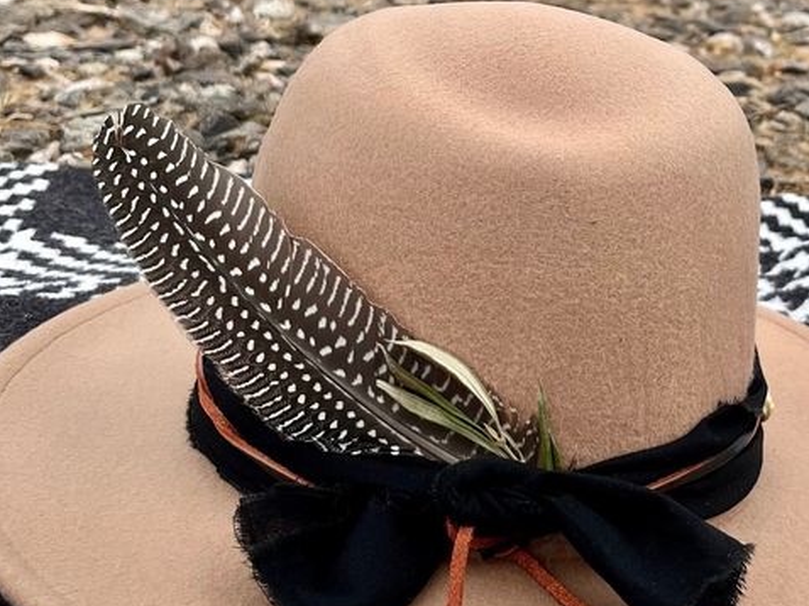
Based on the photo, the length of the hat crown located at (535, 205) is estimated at eighteen centimetres.
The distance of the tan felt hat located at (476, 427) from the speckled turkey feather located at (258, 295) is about eight centimetres.
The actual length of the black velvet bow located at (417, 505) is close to sixteen centimetres.
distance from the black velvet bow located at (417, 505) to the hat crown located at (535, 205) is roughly ten centimetres
